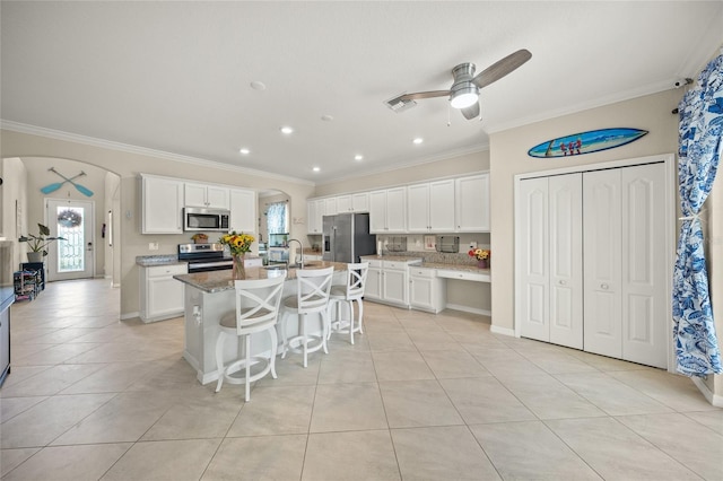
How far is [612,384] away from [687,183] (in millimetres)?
1798

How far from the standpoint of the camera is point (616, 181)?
277cm

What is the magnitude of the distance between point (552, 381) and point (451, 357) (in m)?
0.90

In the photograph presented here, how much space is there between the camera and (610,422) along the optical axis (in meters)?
1.89

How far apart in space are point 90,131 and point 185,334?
312cm

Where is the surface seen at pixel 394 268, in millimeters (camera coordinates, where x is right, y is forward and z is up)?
(605, 4887, -503)

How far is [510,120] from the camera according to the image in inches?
131

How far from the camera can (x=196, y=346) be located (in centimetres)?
265

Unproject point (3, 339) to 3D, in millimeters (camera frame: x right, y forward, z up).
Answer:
(-3153, 2373, -872)

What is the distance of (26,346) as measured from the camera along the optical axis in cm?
319

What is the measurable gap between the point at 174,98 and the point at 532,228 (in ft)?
13.9

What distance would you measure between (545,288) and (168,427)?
12.6 feet

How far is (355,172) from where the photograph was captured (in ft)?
19.6

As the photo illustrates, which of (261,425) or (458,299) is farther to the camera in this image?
(458,299)

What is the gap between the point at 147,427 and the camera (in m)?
1.85

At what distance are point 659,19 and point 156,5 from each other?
10.6 ft

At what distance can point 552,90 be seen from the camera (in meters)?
2.65

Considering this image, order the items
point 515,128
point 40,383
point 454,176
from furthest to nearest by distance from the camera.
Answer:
point 454,176 > point 515,128 > point 40,383

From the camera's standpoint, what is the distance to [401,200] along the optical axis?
16.7ft

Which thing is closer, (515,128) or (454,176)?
(515,128)

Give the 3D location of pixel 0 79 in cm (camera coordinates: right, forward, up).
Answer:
(-319, 238, 142)

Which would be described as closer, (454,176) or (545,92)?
(545,92)

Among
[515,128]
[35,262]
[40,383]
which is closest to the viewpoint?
[40,383]
